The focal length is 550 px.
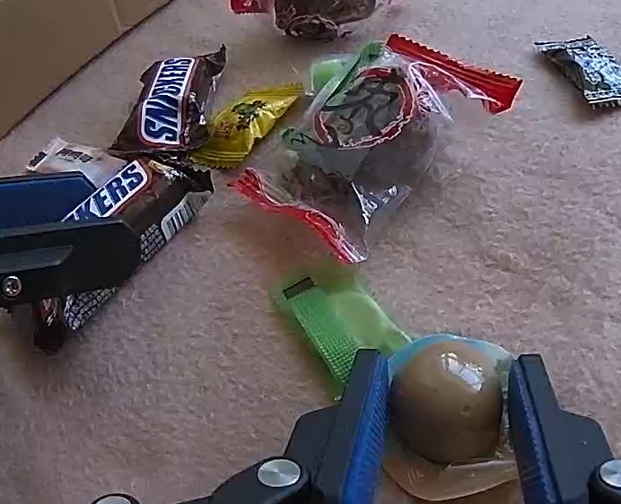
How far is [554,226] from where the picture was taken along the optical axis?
15.3 centimetres

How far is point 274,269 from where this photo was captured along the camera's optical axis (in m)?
0.163

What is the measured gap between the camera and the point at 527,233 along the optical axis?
0.154 metres

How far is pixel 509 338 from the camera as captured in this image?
0.134 metres

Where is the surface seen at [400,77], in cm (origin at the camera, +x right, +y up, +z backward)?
(2.7, 5.4, -16.4)

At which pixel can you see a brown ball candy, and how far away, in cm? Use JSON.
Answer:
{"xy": [447, 403], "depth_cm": 10.9}

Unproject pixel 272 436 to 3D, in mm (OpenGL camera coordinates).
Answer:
(-11, -45, -131)

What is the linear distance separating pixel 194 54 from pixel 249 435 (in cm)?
19.2

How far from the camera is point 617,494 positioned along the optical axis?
0.066 metres

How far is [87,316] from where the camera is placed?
160mm

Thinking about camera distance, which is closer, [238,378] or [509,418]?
[509,418]

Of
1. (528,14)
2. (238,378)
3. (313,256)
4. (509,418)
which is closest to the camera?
(509,418)

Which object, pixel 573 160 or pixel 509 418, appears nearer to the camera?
pixel 509 418

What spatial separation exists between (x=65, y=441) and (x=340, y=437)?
0.302 feet

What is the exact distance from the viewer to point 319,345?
13.8 cm

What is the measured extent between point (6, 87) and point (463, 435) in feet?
0.822

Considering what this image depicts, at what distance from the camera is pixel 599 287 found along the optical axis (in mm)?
136

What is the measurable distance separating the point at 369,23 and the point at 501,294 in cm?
15.9
